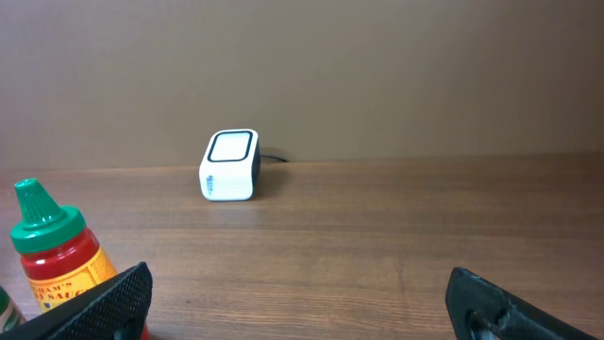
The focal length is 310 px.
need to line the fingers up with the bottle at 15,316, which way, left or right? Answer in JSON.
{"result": "left"}
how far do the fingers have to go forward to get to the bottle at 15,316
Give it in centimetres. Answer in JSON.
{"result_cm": 11.1}
